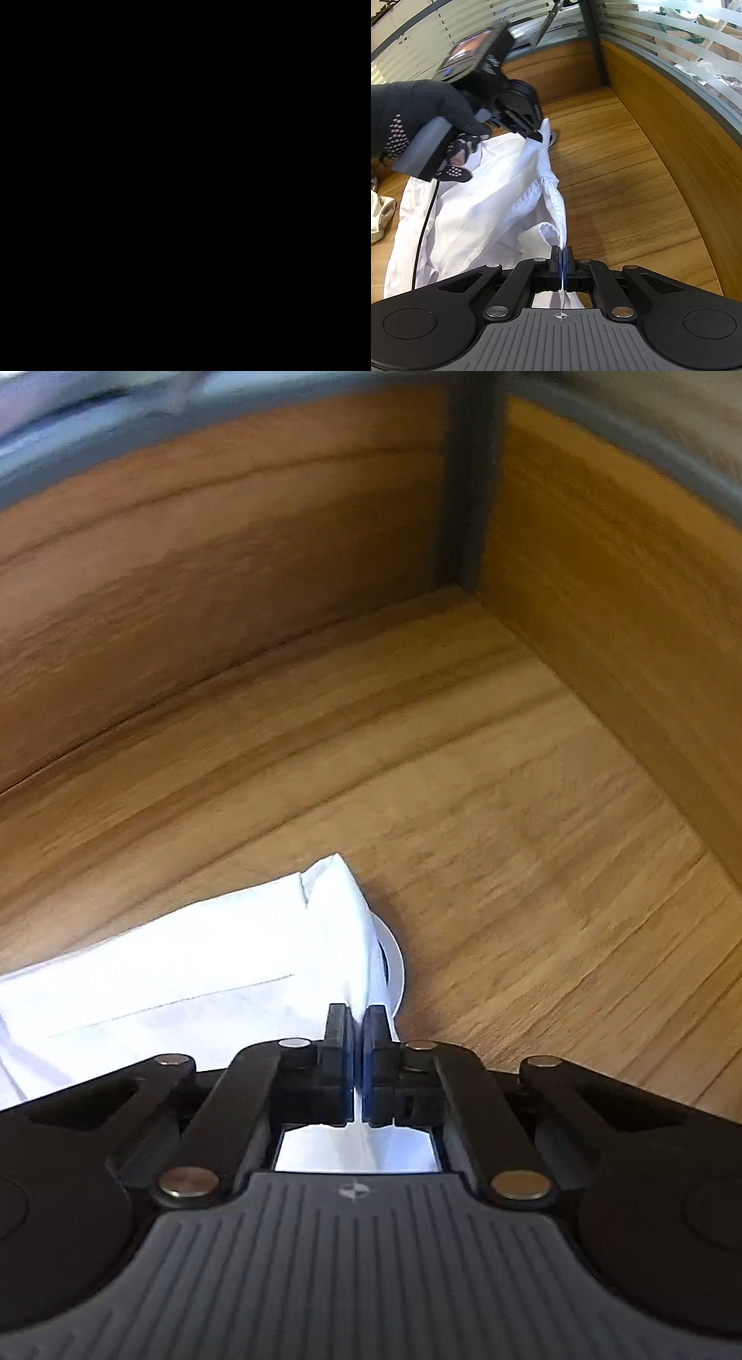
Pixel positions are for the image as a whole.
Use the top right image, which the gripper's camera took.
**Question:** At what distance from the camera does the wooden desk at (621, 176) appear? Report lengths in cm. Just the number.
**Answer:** 27.4

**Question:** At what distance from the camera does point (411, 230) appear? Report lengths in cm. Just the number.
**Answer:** 30.6

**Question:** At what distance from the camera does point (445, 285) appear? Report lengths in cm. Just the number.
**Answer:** 6.7

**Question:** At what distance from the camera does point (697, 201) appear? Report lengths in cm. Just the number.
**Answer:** 19.9

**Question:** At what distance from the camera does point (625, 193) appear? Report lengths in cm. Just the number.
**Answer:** 25.6

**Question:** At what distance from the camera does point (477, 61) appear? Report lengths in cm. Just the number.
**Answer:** 17.0

